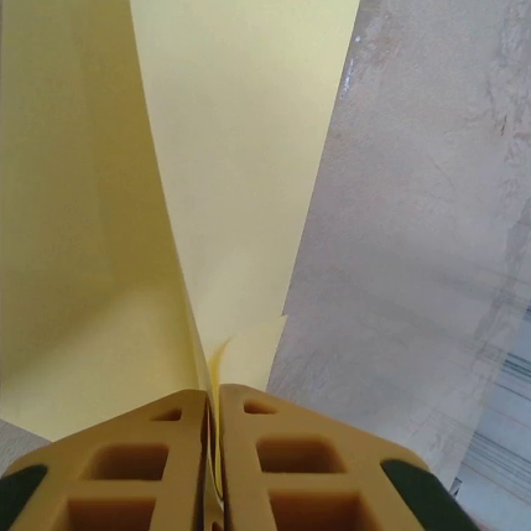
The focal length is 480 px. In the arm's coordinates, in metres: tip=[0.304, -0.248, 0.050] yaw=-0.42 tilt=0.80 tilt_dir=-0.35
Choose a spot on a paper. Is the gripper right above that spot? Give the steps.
Paper: pixel (154, 214)
Spot straight below the gripper: (109, 335)
Error right in the picture ≈ 0.014 m
Error up in the picture ≈ 0.027 m
Picture right, in the arm's axes = (cos(yaw), sin(yaw)) = (cos(-0.42), sin(-0.42)) = (0.913, -0.408)
Picture up, in the arm's axes = (-sin(yaw), cos(yaw)) = (0.408, 0.913)
Move = error right · picture right + error up · picture up = 0.014 · (0.913, -0.408) + 0.027 · (0.408, 0.913) = (0.024, 0.019) m
New position = tip + move = (0.304, -0.248) + (0.024, 0.019) = (0.328, -0.229) m
Length of the move = √(0.024² + 0.019²) = 0.031 m
Lined up (within 0.02 m)? 0.031 ≥ 0.02, so no
